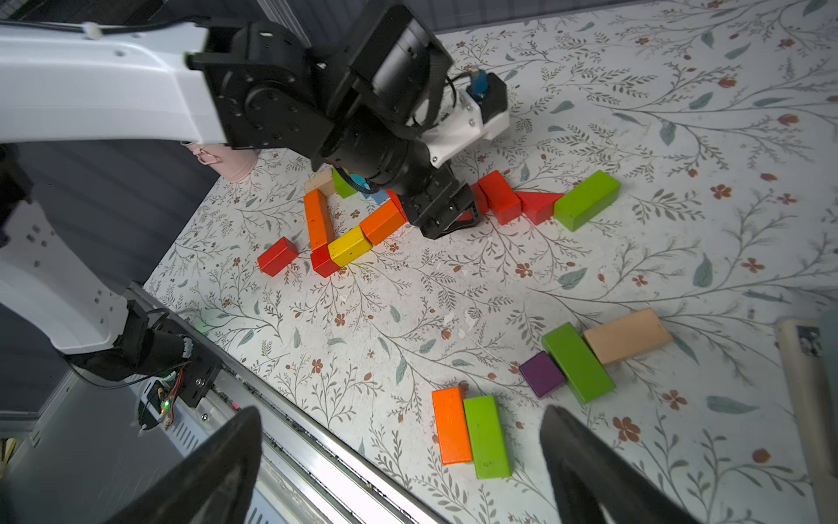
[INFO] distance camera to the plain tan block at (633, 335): 25.9 cm
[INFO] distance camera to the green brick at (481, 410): 27.8 cm
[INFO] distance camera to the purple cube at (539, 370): 27.5 cm
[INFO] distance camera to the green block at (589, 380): 25.6 cm
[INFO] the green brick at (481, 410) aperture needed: 2.9 cm
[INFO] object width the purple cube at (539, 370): 3.0 cm
